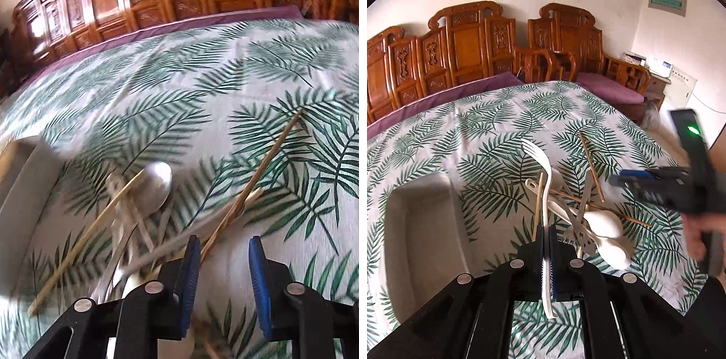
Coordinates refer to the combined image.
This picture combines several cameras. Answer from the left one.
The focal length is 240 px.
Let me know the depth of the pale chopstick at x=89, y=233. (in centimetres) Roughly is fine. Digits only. 21
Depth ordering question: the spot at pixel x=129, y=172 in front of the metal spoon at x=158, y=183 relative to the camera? No
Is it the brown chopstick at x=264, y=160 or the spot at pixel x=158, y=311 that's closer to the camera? spot at pixel x=158, y=311
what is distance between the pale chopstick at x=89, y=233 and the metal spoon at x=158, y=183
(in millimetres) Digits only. 84
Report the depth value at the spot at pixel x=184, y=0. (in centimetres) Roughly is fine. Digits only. 93
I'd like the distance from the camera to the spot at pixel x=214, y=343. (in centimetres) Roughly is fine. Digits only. 13
